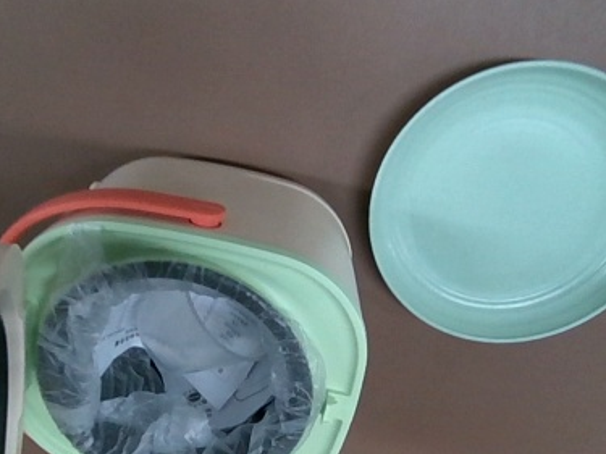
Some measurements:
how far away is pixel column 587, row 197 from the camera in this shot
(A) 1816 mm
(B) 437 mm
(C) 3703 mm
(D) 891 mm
B
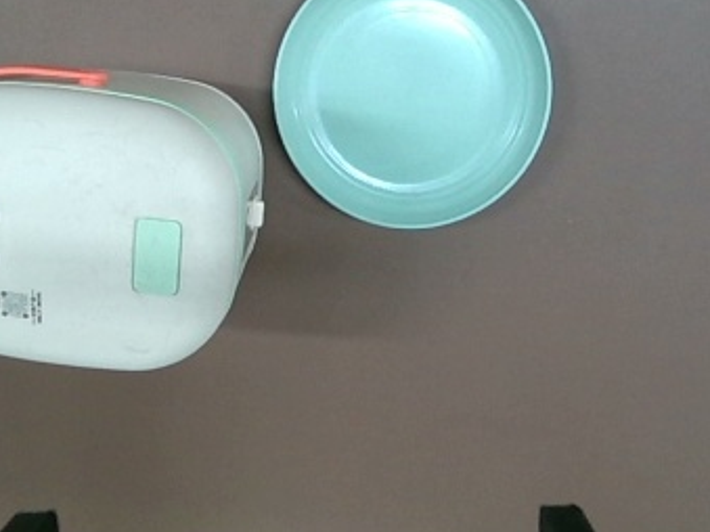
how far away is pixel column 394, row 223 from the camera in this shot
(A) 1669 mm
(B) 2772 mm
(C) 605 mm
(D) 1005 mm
C
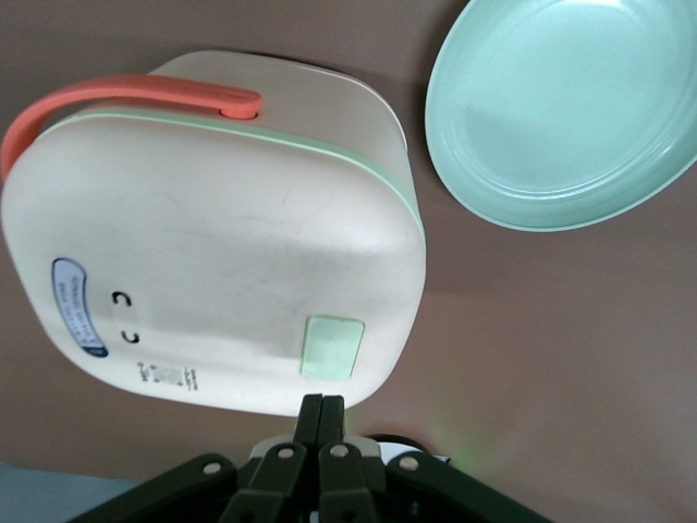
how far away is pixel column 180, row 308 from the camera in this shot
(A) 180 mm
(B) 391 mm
A
